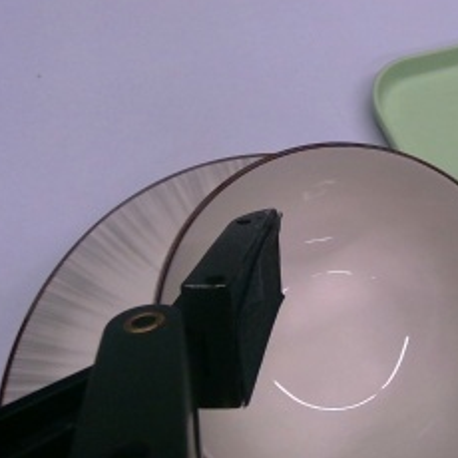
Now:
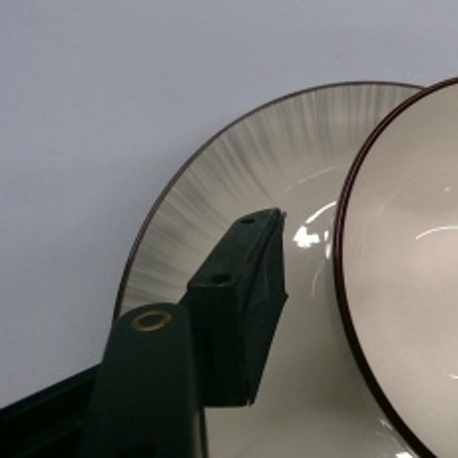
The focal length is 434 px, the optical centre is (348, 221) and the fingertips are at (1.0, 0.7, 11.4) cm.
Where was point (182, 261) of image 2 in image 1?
[72, 341]
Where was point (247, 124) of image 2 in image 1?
[124, 212]
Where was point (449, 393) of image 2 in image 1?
[317, 431]
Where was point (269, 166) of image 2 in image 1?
[155, 243]
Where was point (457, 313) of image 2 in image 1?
[330, 351]
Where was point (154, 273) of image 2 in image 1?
[41, 357]
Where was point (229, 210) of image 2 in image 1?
[119, 286]
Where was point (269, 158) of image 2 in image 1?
[154, 236]
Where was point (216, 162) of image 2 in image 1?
[98, 249]
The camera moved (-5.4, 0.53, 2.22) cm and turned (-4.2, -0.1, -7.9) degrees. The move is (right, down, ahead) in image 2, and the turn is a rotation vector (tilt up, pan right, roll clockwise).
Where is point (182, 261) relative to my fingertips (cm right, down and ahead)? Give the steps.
Same point in image 1: (72, 341)
Lens distortion: small
With the camera's turn undone = (72, 341) rotated by (4.2, 0.1, 7.9) degrees = (65, 269)
Shift in x = 65 − 182 = -117 px
Pixels from centre = 65 − 348 = -283 px
Depth = (focal length × move right − pixels from centre × move ahead) ÷ shift = (434 × (-5.4) − (-283) × 2.22) ÷ (-117) = (-2343.6 − (-628.26)) ÷ (-117) = -1715.34 ÷ (-117) = 14.7 cm
Right of the camera = (x − centre x) × depth ÷ focal length = (182 − 348) × 14.7 ÷ 434 = -5.6 cm
Down from the camera = (y − centre y) × depth ÷ focal length = (261 − 221) × 14.7 ÷ 434 = 1.4 cm
Offset = (right, down, depth) − fingertips = (-5.6, 1.4, 14.7) − (1.0, 0.7, 11.4) = (-6.6, 0.7, 3.3) cm
Between the fingers? no
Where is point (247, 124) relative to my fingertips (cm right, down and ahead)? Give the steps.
Same point in image 1: (124, 212)
Lens distortion: small
With the camera's turn undone = (124, 212) rotated by (4.2, 0.1, 7.9) degrees = (129, 149)
Shift in x = 129 − 247 = -118 px
Pixels from centre = 129 − 348 = -219 px
Depth = (focal length × move right − pixels from centre × move ahead) ÷ shift = (434 × (-5.4) − (-219) × 2.22) ÷ (-118) = (-2343.6 − (-486.18)) ÷ (-118) = -1857.42 ÷ (-118) = 15.7 cm
Right of the camera = (x − centre x) × depth ÷ focal length = (247 − 348) × 15.7 ÷ 434 = -3.7 cm
Down from the camera = (y − centre y) × depth ÷ focal length = (124 − 221) × 15.7 ÷ 434 = -3.5 cm
Offset = (right, down, depth) − fingertips = (-3.7, -3.5, 15.7) − (1.0, 0.7, 11.4) = (-4.7, -4.2, 4.3) cm
Between the fingers? no
